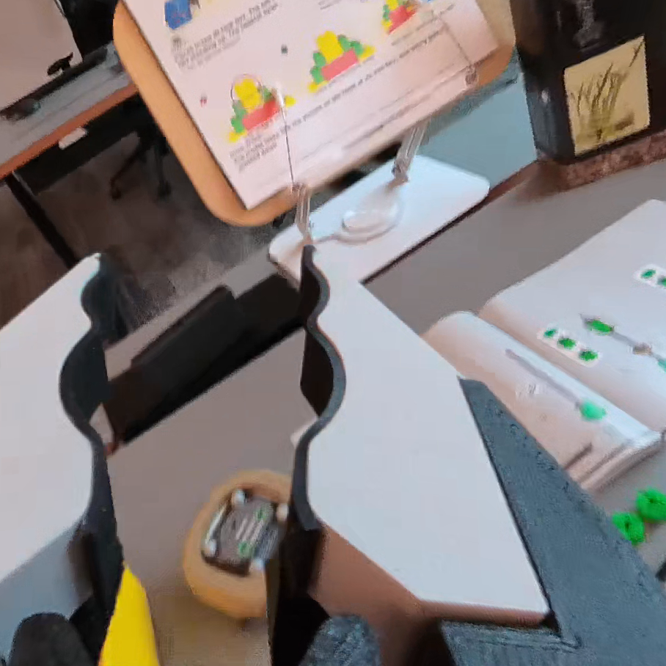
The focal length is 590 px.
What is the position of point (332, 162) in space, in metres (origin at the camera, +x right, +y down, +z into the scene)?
(-0.006, -0.158, 0.548)

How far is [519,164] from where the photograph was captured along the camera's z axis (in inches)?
27.67

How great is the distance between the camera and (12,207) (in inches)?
140.24

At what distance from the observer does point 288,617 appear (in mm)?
394

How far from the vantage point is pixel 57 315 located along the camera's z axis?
0.329 feet

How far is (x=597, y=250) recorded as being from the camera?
0.57 m

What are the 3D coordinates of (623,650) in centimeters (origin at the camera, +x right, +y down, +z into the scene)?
(2.7, 3.1, 6.7)

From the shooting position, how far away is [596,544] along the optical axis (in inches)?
3.05

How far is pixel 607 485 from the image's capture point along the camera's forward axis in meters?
0.42

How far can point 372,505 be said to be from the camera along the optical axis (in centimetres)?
7.6

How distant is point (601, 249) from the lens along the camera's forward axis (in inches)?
22.49
